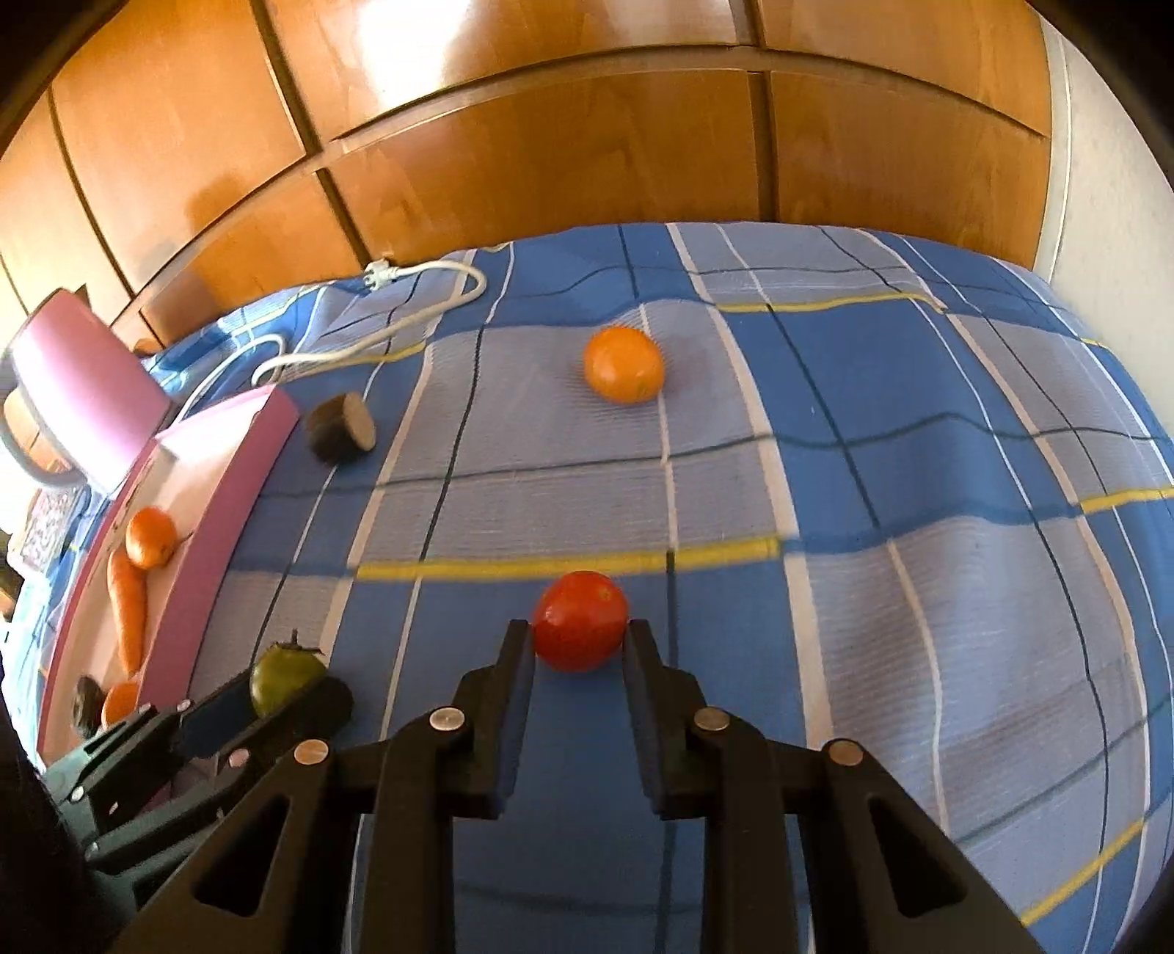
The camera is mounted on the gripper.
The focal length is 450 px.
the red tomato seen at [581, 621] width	26 millimetres
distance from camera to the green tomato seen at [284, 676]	119 millimetres
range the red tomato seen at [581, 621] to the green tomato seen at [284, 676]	101 millimetres
